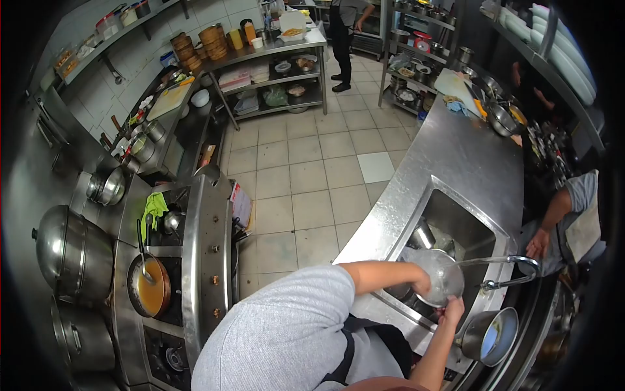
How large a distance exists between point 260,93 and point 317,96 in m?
0.61

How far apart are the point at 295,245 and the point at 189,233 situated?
0.83 m

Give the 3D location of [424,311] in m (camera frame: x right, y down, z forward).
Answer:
(0.454, 0.454, 0.586)

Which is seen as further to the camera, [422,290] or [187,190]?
[187,190]

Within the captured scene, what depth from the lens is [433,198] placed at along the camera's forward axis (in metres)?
0.76

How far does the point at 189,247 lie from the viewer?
28.65 inches

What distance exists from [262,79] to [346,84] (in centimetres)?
107.1

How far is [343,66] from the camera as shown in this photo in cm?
201.3

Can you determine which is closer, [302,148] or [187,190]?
[187,190]

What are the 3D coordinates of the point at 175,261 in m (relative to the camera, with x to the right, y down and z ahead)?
(-0.570, 0.287, 0.690)

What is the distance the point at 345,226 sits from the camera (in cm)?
145.8

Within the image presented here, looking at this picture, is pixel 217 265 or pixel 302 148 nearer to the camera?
pixel 217 265

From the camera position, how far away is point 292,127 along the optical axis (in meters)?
1.94

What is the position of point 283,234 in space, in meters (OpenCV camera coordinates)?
(-0.188, 0.299, 1.476)

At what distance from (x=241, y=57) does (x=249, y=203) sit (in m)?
1.34

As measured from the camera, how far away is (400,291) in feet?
2.14

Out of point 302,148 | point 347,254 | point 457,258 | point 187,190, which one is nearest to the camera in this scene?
point 347,254

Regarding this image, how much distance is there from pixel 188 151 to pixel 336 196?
4.057ft

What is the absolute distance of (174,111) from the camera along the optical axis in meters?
1.03

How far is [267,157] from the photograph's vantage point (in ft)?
6.06

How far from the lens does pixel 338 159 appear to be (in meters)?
1.73

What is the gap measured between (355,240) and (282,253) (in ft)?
3.19

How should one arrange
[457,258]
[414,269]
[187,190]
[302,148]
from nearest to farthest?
[414,269], [457,258], [187,190], [302,148]
